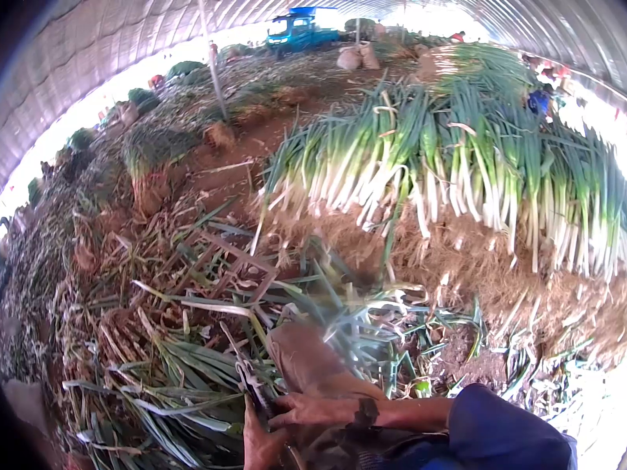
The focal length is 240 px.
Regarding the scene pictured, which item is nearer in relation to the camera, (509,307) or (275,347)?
(275,347)

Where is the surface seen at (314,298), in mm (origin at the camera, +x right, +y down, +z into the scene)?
(3, 294, 1092)

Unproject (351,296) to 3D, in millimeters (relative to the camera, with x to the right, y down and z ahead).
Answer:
(169, 281, 1066)

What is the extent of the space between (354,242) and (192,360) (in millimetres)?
841

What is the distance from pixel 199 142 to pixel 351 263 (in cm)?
226.5

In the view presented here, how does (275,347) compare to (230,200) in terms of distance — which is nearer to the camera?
(275,347)

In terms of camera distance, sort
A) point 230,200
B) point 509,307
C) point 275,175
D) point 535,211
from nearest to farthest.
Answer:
1. point 535,211
2. point 509,307
3. point 275,175
4. point 230,200

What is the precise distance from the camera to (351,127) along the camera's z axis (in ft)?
4.188

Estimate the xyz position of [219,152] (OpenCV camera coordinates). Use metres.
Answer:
(-0.938, -0.805, 2.157)

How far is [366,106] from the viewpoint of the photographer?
124.9cm

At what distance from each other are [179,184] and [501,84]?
314.6 centimetres

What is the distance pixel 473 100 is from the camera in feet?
2.812

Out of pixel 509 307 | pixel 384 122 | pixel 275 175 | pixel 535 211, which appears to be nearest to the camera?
pixel 535 211

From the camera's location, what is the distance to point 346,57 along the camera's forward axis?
4.020 meters

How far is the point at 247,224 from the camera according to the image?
1.554 metres

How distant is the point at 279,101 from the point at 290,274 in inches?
100.90

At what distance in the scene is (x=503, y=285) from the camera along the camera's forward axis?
0.732 metres

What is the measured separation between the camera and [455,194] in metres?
0.873

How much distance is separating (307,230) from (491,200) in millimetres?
894

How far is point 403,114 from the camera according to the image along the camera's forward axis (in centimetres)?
106.9

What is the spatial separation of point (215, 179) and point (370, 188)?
57.55 inches

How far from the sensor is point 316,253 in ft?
4.082

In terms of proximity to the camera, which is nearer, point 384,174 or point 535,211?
point 535,211
